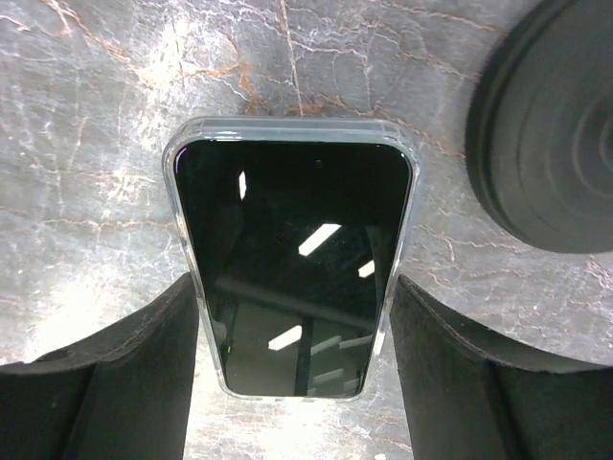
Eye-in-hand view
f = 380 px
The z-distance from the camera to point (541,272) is 183 mm.
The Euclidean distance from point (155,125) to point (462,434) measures 143 mm.
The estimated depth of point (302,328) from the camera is 158 mm.
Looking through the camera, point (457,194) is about 164 mm away.
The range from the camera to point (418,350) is 111 mm.
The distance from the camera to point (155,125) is 147 mm.
